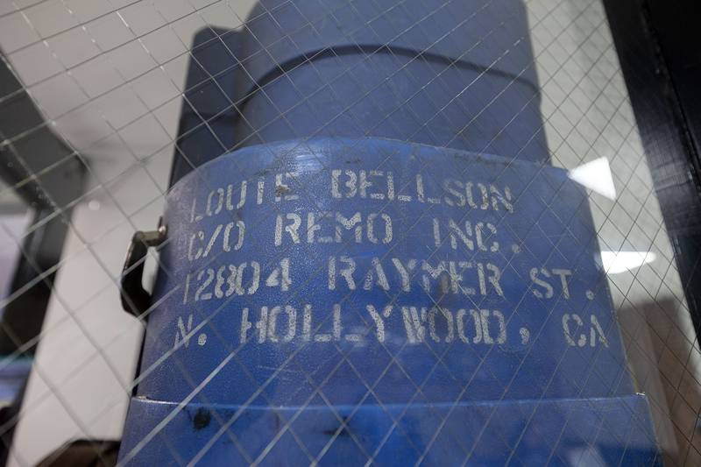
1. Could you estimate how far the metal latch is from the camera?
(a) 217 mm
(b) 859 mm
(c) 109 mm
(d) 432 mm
d
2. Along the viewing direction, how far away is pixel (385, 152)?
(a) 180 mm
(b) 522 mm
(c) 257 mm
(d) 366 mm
d
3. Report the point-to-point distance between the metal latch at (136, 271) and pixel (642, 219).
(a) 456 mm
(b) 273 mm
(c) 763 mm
a
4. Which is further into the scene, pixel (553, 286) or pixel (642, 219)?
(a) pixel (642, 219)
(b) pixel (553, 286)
a
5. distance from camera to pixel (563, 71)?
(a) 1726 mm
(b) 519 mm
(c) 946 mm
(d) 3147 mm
b
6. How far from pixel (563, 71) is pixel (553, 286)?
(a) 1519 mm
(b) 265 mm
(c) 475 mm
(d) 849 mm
b
